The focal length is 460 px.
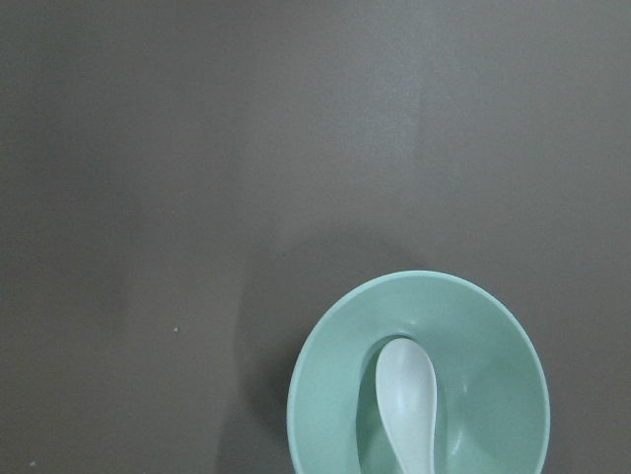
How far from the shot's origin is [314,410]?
231mm

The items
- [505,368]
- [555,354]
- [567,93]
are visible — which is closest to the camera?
[505,368]

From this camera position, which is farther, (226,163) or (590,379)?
(590,379)

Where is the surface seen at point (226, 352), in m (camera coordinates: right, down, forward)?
(-0.050, 0.063, 0.256)

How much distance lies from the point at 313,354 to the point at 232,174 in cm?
11.9

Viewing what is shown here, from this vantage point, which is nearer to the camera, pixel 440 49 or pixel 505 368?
pixel 505 368

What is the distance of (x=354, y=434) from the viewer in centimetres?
25.8

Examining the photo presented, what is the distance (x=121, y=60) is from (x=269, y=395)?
0.213m

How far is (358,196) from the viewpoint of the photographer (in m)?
0.289

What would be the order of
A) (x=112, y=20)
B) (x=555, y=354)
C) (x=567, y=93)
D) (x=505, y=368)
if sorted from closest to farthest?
(x=505, y=368) < (x=112, y=20) < (x=555, y=354) < (x=567, y=93)

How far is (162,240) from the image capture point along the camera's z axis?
0.258m

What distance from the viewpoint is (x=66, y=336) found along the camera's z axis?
24.0cm

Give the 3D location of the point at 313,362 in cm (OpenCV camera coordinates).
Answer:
(-0.1, 5.9, 22.2)

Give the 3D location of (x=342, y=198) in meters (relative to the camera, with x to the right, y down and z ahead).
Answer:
(0.017, -0.025, 0.286)

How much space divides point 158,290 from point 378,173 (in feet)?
0.496

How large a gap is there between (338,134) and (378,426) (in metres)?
0.176

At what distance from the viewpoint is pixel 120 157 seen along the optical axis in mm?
261

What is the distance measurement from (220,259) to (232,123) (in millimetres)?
83

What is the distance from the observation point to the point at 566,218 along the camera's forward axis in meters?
0.321

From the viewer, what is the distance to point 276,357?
0.261 m

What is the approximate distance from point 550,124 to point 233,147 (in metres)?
0.228

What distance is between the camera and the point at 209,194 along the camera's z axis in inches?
10.57
